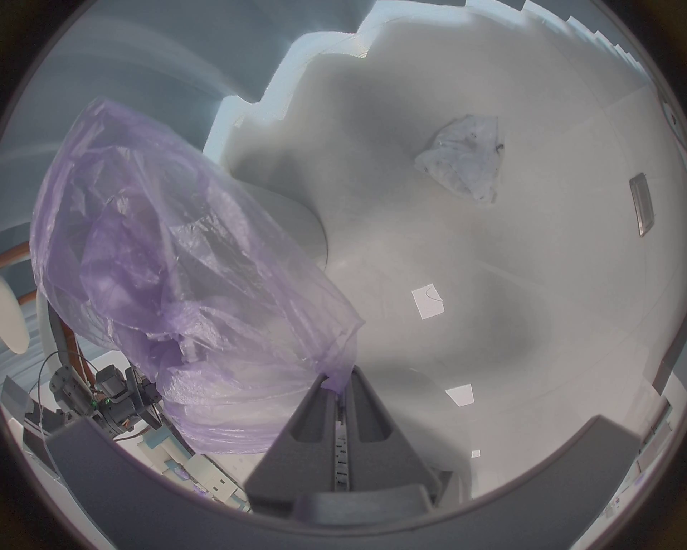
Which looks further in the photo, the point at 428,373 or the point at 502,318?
the point at 428,373

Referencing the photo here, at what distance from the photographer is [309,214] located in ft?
0.96

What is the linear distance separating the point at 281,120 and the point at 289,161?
0.311ft

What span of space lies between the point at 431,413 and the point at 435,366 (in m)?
0.12

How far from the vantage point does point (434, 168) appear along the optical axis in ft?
0.60

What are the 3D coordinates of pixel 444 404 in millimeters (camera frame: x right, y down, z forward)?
(200, 253, 287)

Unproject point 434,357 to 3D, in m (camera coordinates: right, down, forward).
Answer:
(0.157, 0.141, 0.280)

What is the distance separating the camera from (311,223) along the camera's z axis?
284mm

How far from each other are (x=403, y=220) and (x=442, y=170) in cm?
9.1

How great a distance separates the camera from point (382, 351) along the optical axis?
1.016 ft

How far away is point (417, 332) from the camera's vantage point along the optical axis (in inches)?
11.13

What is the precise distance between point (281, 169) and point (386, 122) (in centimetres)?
19.7

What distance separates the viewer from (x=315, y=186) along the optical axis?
0.951 ft

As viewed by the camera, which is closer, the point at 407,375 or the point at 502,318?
the point at 502,318

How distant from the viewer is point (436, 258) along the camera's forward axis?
0.825ft

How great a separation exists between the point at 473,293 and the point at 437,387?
0.616ft

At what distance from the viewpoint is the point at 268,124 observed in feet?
0.96

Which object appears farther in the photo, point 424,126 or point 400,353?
point 400,353

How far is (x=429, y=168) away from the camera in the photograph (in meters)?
0.19

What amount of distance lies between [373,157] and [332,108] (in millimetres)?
123

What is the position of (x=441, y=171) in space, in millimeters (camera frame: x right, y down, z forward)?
(113, -119, 179)
